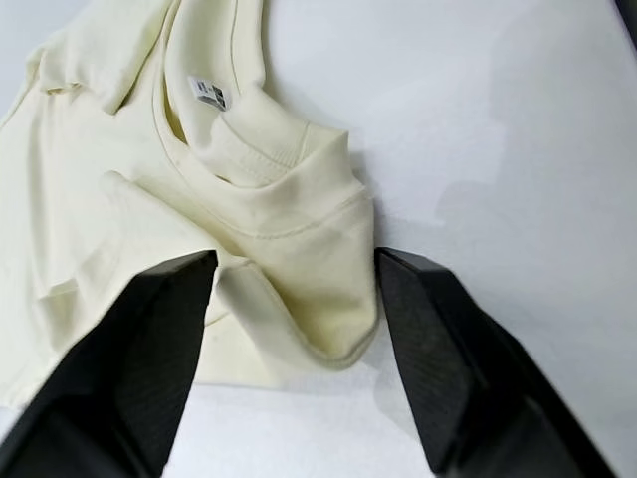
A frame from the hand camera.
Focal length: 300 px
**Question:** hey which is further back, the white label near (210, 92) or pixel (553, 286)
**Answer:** The white label near (210, 92) is more distant.

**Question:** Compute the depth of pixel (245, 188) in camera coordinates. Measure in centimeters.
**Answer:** Its depth is about 10.3 centimeters.

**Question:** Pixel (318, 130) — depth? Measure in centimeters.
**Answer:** 9.8 centimeters, roughly.

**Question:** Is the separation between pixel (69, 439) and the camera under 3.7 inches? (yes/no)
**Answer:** yes

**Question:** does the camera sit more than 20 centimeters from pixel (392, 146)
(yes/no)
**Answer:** no

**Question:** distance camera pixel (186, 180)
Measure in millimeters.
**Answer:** About 133 millimeters from the camera.

